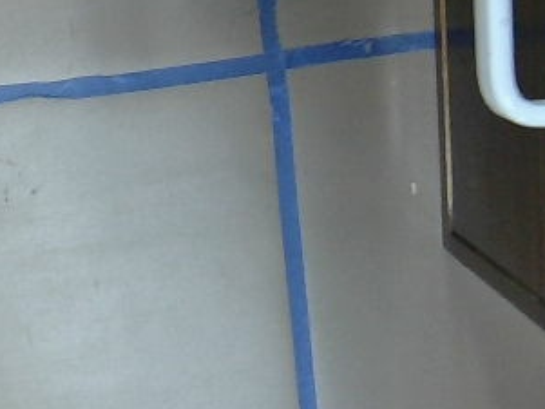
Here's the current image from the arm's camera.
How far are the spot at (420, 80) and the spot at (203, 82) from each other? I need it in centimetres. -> 11.3 cm
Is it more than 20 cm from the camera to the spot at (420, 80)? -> yes
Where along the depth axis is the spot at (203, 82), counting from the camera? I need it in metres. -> 0.431 m
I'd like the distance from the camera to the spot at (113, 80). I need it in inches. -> 16.6 in
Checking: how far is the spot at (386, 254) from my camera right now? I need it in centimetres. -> 46.7 cm
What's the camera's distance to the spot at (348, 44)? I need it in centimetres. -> 43.7 cm
